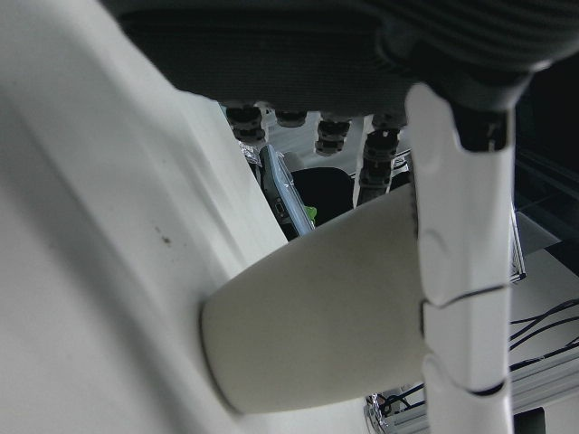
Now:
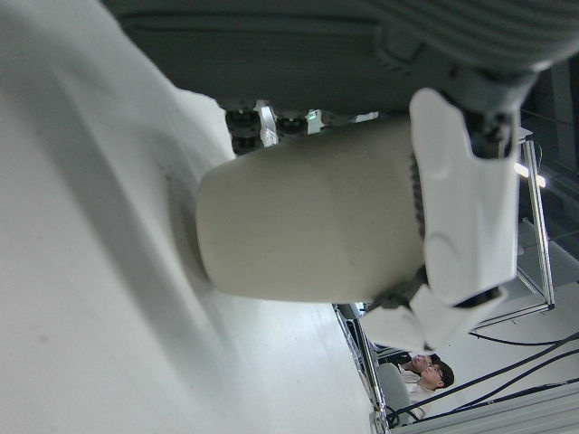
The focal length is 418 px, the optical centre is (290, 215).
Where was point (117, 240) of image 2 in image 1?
[133, 327]
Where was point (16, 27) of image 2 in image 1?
[16, 138]
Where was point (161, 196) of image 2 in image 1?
[163, 262]
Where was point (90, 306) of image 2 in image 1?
[121, 409]
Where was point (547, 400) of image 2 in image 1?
[528, 376]
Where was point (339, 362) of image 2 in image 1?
hidden
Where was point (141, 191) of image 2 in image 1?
[145, 264]
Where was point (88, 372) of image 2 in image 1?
out of view
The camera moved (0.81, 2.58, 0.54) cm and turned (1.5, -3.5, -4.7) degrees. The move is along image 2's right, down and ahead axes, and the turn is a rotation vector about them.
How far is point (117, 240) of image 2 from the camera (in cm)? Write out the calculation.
Match in image 1: (133, 327)
Lens distortion: small
With the camera's turn undone = (133, 327) rotated by (-1.5, 3.5, 4.7) degrees = (152, 324)
Parallax in y = 324 - 240 = 84 px
Pixels from centre = 324 - 215 = 109 px
Depth = (focal length * move down - pixels from centre * move ahead) / parallax = (418 * 2.58 - 109 * 0.54) / 84 = (1078.44 - 58.86) / 84 = 1019.58 / 84 = 12.1 cm
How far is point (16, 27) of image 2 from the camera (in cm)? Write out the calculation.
Match in image 1: (16, 138)
Lens distortion: small
With the camera's turn undone = (16, 138) rotated by (-1.5, 3.5, 4.7) degrees = (59, 132)
Parallax in y = 132 - 27 = 105 px
Pixels from centre = 132 - 215 = -83 px
Depth = (focal length * move down - pixels from centre * move ahead) / parallax = (418 * 2.58 - (-83) * 0.54) / 105 = (1078.44 - (-44.82)) / 105 = 1123.26 / 105 = 10.7 cm
